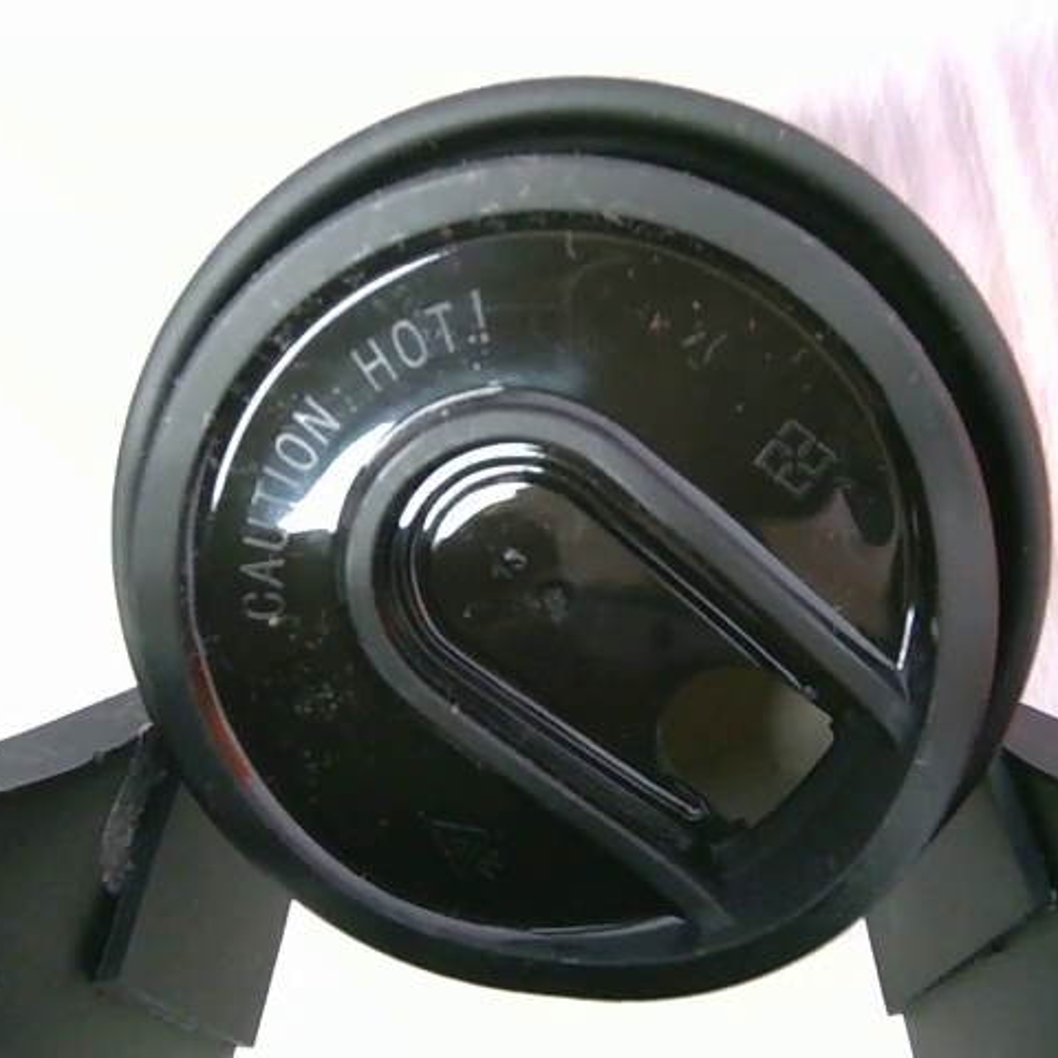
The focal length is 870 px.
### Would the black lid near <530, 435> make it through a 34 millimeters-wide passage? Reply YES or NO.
NO

